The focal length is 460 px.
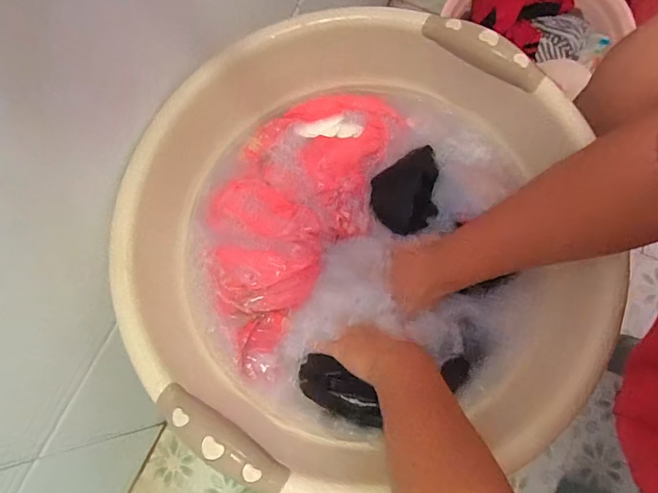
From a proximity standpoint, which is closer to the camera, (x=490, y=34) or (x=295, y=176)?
(x=490, y=34)

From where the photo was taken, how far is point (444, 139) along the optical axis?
47.8 cm

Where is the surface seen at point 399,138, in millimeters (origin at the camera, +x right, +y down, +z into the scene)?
(75, -114, 483)

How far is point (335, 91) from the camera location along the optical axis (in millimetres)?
493

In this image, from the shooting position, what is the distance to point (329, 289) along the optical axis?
466mm

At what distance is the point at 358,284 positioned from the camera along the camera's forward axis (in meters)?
0.466

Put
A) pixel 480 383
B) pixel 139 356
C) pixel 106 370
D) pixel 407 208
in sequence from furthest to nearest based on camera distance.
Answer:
1. pixel 106 370
2. pixel 407 208
3. pixel 480 383
4. pixel 139 356

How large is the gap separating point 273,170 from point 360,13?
6.69 inches

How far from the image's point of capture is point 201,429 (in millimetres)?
345

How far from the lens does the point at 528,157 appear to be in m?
0.451

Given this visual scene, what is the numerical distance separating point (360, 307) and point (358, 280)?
2.7cm

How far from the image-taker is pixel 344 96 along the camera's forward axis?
19.24 inches

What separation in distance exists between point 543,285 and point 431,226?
11.9 cm

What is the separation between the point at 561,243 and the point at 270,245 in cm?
26.5

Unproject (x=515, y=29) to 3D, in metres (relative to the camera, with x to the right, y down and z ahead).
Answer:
(0.317, -0.368, 0.770)

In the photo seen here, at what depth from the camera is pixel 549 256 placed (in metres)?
0.351

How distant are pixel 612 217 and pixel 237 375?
339 mm

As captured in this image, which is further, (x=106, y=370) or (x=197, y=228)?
(x=106, y=370)

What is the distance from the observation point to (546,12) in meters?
0.794

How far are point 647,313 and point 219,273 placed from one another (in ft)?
2.298

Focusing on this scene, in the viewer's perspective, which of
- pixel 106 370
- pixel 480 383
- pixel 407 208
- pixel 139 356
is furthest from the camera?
pixel 106 370

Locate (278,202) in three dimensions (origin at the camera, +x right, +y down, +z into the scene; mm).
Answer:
(-51, -45, 468)

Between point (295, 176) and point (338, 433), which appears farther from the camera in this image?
point (295, 176)
